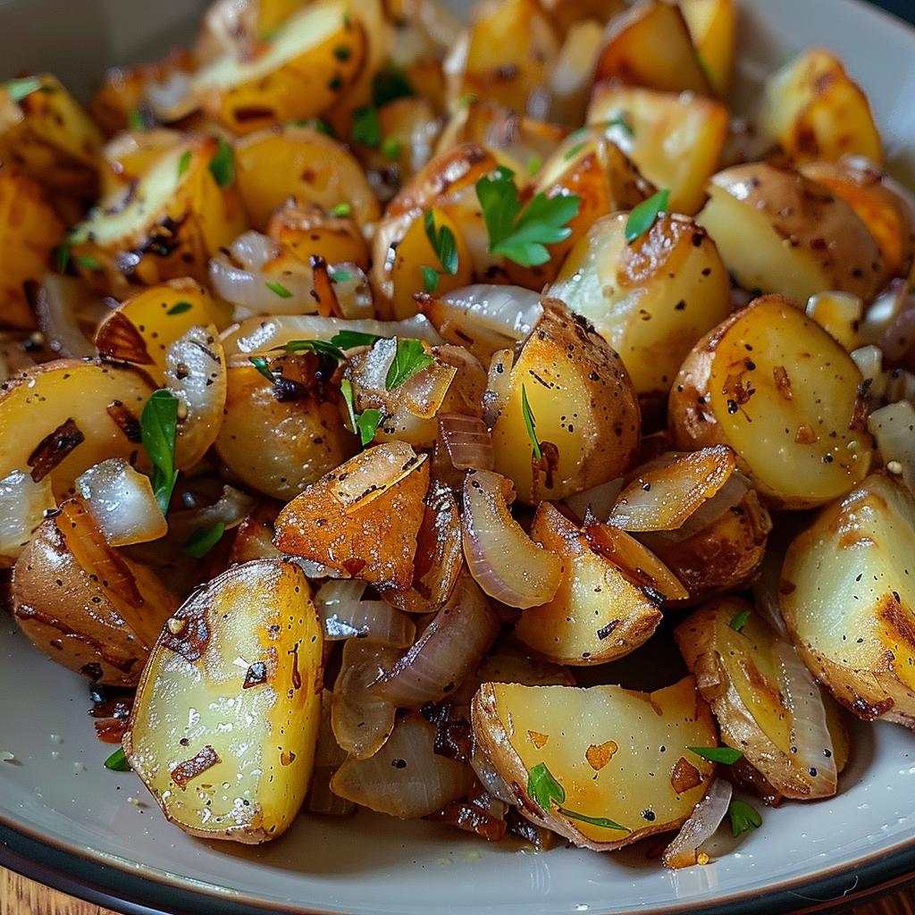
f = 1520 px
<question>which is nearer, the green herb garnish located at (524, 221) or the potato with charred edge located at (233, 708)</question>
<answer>potato with charred edge</answer>
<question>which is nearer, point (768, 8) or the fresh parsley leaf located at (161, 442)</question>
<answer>fresh parsley leaf located at (161, 442)</answer>
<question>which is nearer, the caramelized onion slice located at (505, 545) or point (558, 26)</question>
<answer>caramelized onion slice located at (505, 545)</answer>
